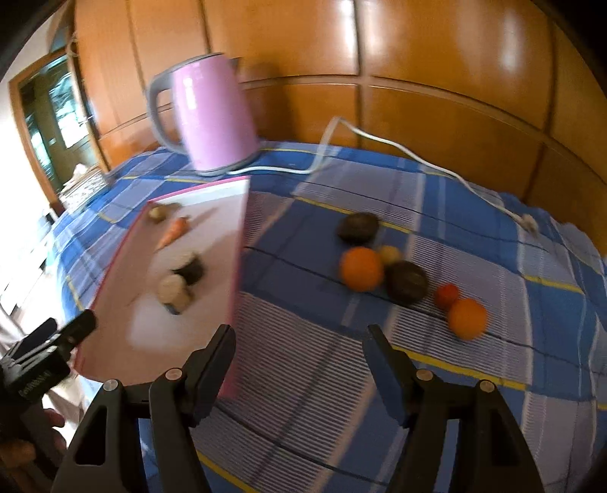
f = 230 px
what depth is point [335, 247] at ~25.5 cm.
How far away does the small yellow fruit at [389, 254] sit from the point where this was shot? ~21.7 cm.
Give an estimate of the distance between point [490, 333] and the smaller orange at [467, 317]. ~5.6 cm.
How far from the camera would you say the smaller orange at [467, 317] is? ~15.3 cm.
